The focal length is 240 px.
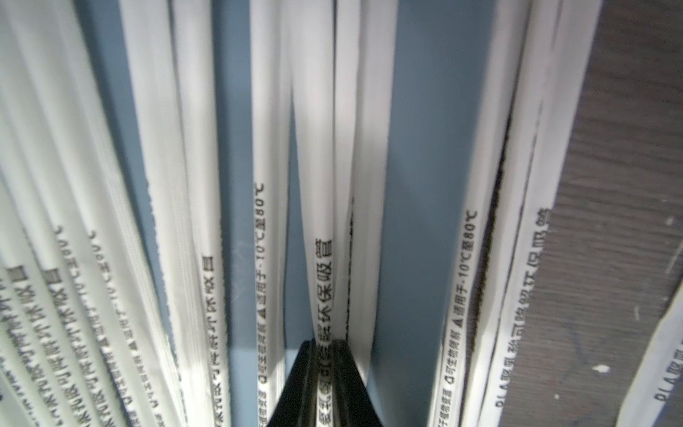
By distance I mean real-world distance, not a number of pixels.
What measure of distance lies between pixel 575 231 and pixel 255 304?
12.4 cm

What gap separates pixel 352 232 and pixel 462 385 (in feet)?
0.273

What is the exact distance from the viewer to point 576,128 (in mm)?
77

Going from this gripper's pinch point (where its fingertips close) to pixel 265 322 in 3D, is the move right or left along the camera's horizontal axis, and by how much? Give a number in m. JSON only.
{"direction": "left", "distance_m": 0.027}

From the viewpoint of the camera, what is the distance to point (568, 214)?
0.282 ft

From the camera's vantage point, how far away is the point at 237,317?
0.097 m

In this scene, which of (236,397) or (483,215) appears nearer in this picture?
(483,215)

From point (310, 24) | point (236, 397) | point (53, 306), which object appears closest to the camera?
point (310, 24)

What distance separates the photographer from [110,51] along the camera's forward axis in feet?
0.223

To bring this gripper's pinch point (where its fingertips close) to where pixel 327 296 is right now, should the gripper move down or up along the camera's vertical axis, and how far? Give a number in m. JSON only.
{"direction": "up", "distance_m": 0.023}

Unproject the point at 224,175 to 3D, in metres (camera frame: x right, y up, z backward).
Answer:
(-0.036, 0.012, -0.080)

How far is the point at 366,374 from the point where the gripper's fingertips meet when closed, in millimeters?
18

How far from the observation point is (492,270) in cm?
8.9

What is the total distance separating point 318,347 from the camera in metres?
0.092

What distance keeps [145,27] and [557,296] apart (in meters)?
0.166

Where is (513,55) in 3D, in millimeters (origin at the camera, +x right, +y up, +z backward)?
(53, 43, -70)

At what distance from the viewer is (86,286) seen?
8.7cm

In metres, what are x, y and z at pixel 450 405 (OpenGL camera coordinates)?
(0.052, -0.079, -0.106)

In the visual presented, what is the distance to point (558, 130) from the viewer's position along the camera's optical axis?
0.075 metres

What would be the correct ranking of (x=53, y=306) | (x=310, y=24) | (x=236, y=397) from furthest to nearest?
(x=236, y=397)
(x=53, y=306)
(x=310, y=24)

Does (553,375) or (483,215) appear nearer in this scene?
(483,215)

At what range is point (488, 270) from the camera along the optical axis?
90 mm

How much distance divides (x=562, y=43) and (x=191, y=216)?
125 millimetres

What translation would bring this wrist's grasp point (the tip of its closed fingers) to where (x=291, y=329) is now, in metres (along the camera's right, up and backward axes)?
(-0.017, 0.007, -0.003)

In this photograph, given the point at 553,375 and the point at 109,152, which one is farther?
the point at 553,375

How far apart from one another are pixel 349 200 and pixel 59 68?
91mm

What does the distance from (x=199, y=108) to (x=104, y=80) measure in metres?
0.029
